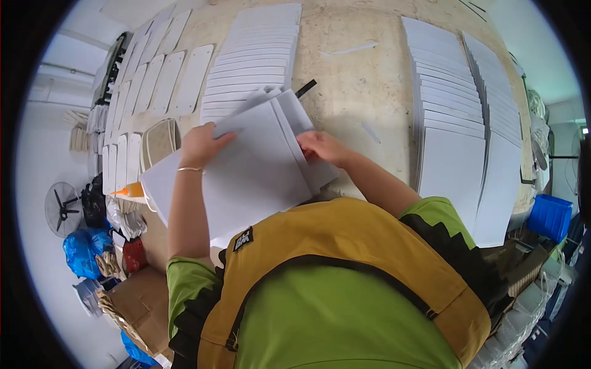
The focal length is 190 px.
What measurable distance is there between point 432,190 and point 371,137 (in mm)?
232

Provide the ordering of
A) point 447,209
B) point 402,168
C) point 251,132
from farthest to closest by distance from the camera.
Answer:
point 402,168 → point 251,132 → point 447,209

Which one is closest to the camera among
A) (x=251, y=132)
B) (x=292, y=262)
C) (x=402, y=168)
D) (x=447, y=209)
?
(x=292, y=262)

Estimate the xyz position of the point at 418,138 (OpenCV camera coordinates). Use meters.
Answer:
(0.326, -0.123, 0.462)

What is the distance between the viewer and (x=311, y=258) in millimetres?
205

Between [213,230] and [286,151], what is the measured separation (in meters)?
0.308

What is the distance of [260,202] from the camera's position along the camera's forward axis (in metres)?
0.470

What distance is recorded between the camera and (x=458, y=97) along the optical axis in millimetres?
396

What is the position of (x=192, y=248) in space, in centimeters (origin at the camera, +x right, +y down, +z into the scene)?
(-21.3, 12.9, 29.9)

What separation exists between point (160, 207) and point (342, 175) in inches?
20.66

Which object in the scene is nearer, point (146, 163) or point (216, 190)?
point (216, 190)

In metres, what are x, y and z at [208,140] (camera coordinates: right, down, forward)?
(-0.203, -0.085, 0.359)

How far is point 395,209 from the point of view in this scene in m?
0.333

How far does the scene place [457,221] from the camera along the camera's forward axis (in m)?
0.218

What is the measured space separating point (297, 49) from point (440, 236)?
0.613 metres

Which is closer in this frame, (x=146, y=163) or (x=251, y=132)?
(x=251, y=132)

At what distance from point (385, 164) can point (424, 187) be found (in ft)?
0.430

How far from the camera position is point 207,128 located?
350 mm

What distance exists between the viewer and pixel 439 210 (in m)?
0.250

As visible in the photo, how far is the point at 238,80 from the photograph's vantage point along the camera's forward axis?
47.5 centimetres

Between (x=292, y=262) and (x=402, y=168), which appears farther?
(x=402, y=168)

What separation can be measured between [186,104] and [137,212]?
1.670 meters

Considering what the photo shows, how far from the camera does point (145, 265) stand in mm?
1394
